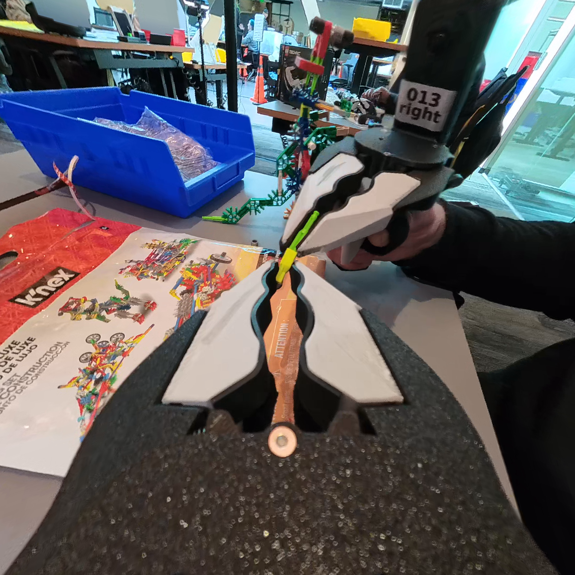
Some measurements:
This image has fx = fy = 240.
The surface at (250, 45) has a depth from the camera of 4.4 m.
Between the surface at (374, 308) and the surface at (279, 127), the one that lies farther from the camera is the surface at (279, 127).
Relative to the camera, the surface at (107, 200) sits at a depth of 0.4 m.
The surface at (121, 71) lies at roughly 2.3 m from the camera.
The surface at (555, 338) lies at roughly 1.3 m from the camera.
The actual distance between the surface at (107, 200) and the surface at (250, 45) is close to 6.0 m.
